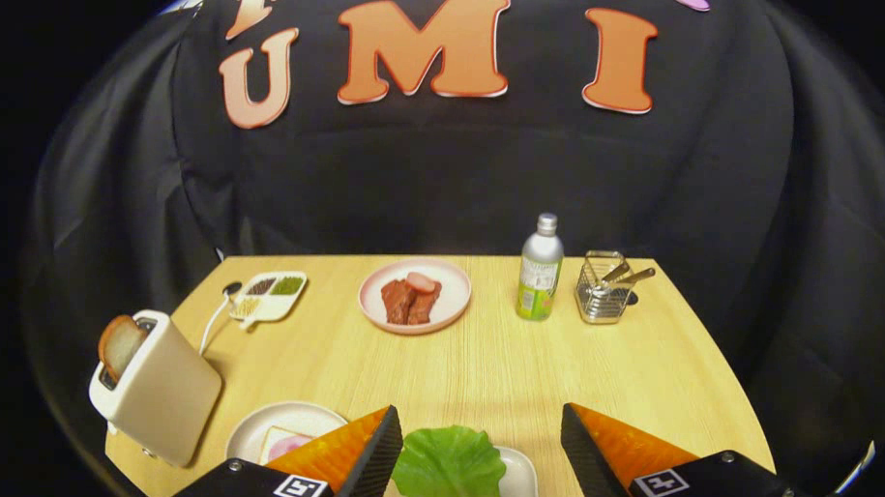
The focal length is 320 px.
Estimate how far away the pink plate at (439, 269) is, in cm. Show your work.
True size ≈ 20.9 cm
Edge pixels: (359, 306), (470, 286)
Size in the image = √((470 - 359)² + (306 - 286)²) = 113 px
Depth = focal length × true size / size in the image = 320 × 20.9 / 113 = 59.2 cm
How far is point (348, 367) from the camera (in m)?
0.429
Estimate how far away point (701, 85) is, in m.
0.446
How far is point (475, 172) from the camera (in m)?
0.654
